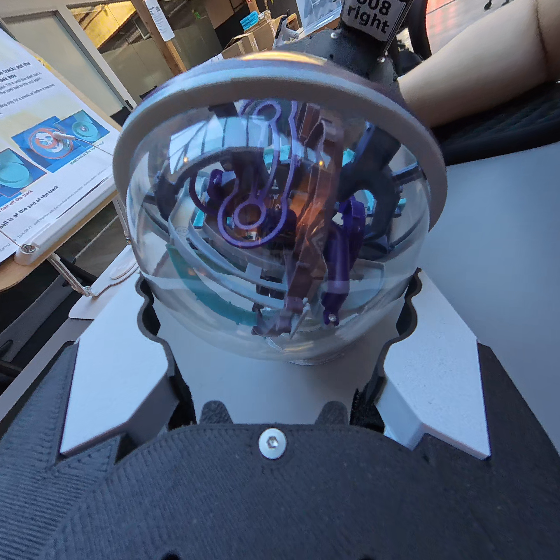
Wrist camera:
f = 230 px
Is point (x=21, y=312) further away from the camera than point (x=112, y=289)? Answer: yes
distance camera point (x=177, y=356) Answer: Relative to the camera, point (x=177, y=356) sits at a depth of 26.8 centimeters.
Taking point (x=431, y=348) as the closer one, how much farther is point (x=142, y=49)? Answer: Along the optical axis, point (x=142, y=49) lies beyond point (x=431, y=348) by 460.4 centimeters.
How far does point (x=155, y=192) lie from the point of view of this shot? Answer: The estimated depth of point (x=155, y=192) from the camera is 9.0 centimeters.
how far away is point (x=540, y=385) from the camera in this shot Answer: The estimated depth of point (x=540, y=385) from the camera is 13.7 centimeters.
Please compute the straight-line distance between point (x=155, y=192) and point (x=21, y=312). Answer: A string stretched from point (x=155, y=192) to point (x=21, y=312) would measure 127.3 centimeters.
